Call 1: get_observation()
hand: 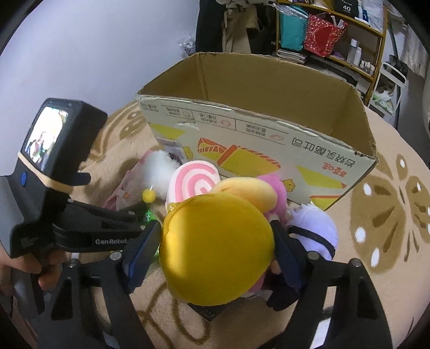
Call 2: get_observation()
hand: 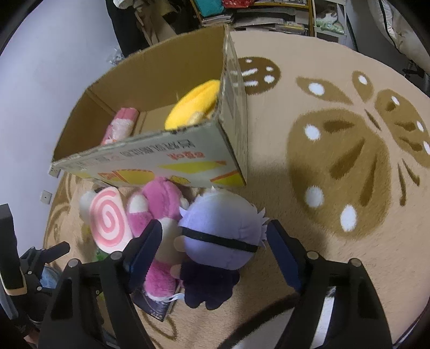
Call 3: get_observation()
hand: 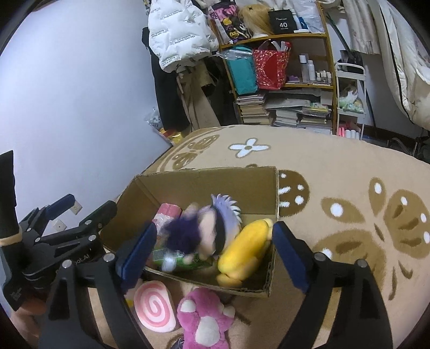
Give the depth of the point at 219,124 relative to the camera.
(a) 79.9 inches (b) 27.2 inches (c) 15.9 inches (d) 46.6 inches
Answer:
d
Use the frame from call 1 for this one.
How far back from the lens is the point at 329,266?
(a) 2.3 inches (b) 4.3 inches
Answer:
a
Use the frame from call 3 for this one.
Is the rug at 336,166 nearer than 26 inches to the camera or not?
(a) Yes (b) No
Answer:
a
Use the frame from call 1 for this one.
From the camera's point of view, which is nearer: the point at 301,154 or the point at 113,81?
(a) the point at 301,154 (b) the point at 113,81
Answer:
a
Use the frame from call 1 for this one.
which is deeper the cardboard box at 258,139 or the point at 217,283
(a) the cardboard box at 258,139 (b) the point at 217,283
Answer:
a
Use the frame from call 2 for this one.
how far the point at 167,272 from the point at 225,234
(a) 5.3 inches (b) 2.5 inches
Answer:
b
